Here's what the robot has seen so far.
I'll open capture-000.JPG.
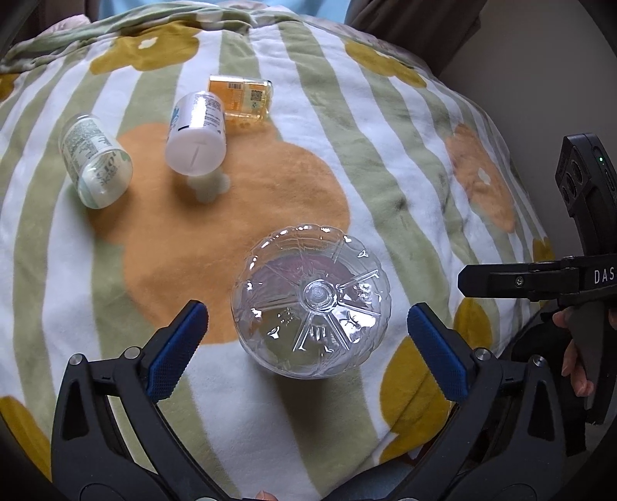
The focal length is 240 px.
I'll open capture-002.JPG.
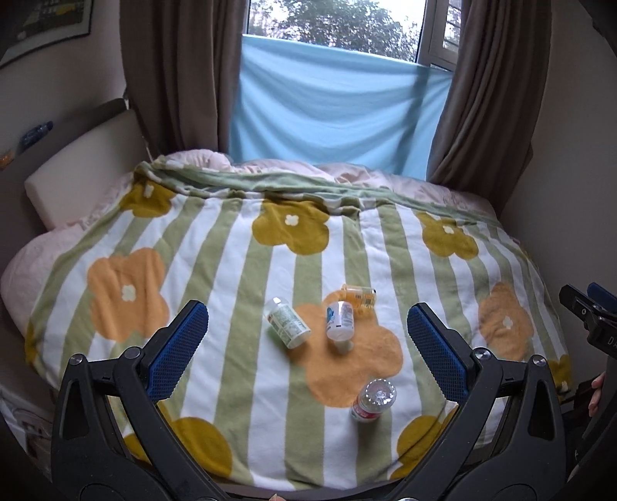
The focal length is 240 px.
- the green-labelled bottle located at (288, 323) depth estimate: 18.3 in
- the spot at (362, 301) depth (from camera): 21.2 in
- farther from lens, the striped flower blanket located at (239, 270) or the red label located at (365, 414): the striped flower blanket
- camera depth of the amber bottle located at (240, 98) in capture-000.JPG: 9.1 in
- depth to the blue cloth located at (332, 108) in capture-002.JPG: 41.2 in
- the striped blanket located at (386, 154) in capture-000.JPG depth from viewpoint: 12.8 in
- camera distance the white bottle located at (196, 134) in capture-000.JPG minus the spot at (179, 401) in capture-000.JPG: 1.9 in
